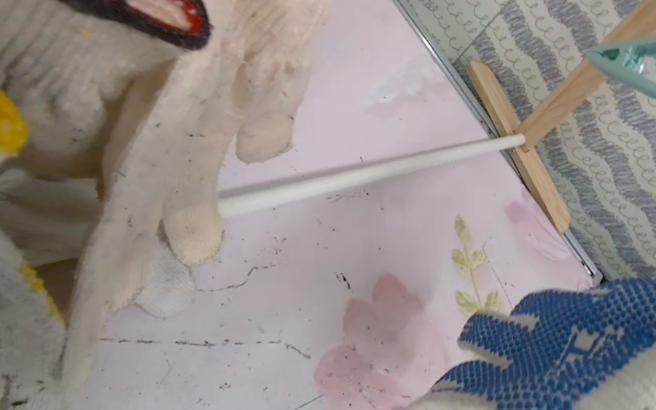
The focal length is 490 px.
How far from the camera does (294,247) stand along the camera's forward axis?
379 millimetres

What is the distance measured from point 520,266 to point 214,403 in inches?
11.41

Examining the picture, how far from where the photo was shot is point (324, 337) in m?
0.36

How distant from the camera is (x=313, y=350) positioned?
1.163ft

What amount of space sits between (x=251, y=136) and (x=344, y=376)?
168 millimetres

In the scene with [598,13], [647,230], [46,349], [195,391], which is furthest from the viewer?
[647,230]

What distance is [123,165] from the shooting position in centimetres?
19.6

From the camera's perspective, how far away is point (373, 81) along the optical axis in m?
0.48

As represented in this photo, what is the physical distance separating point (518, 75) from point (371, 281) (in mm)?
321

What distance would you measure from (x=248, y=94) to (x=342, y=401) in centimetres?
20.6

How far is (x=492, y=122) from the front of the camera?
55.8 centimetres

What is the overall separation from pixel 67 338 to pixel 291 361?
0.493 feet

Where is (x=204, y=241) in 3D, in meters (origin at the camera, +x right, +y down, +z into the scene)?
(-0.068, 0.019, 0.329)

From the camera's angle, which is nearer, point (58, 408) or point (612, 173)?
point (58, 408)

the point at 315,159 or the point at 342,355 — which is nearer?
the point at 342,355

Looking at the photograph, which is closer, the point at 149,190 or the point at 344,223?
the point at 149,190

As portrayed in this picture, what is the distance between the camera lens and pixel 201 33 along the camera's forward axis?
0.17m

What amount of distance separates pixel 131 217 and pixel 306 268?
16.4 centimetres

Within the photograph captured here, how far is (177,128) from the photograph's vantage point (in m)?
0.21

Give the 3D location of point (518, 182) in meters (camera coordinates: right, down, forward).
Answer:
(0.209, -0.023, 0.511)

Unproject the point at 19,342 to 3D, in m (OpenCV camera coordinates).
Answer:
(-0.099, 0.043, 0.207)

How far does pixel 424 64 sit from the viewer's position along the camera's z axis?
51.9 cm

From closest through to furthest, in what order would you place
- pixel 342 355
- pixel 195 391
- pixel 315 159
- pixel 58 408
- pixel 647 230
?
pixel 58 408 < pixel 195 391 < pixel 342 355 < pixel 315 159 < pixel 647 230
